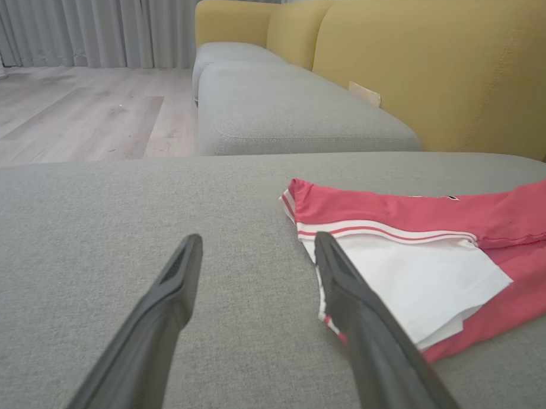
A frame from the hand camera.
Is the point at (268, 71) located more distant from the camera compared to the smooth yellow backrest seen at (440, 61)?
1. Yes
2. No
1. Yes

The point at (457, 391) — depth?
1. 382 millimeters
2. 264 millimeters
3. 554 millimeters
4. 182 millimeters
4. 182 millimeters

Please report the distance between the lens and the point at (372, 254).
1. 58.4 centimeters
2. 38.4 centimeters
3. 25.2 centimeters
3. 25.2 centimeters

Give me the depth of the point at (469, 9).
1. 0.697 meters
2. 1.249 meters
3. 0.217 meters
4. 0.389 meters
1. 0.697 meters

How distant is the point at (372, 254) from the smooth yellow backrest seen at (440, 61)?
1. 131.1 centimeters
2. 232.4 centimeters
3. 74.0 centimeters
3. 74.0 centimeters

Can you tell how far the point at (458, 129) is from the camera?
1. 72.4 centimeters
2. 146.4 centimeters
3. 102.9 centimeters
1. 72.4 centimeters

